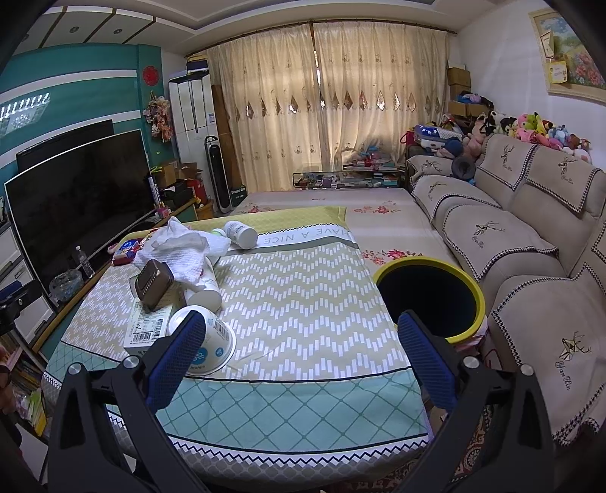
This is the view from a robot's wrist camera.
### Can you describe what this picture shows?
It shows a living room with a cloth-covered table holding assorted items in front, a large TV on the left, a sofa with stuffed toys along its back on the right, and patterned curtains at the far end.

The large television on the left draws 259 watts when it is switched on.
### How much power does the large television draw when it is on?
259 watts

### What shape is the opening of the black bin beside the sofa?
The bin's opening is round.

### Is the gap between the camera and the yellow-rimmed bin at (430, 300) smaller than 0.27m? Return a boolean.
False

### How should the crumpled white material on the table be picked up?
Pinch a raised fold gently and lift it slowly so that it doesn't drag the nearby items along.

